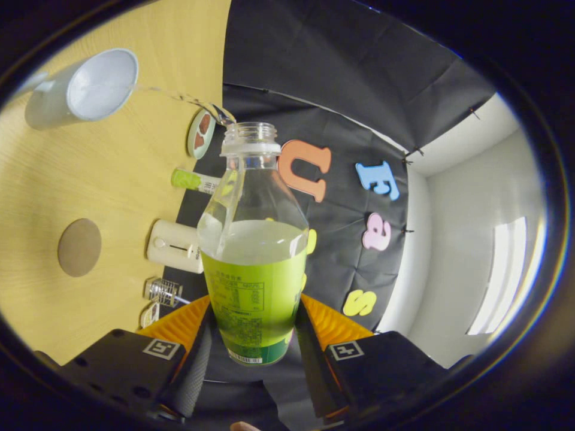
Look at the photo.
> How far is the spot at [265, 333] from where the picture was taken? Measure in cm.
The spot at [265, 333] sits about 10.3 cm away.
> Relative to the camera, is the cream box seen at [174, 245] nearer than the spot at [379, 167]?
yes
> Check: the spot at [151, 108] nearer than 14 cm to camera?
no
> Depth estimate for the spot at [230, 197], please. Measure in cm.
Roughly 9.3 cm from the viewpoint.
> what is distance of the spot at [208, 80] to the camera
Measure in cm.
Roughly 51.4 cm.
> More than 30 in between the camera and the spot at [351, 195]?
yes
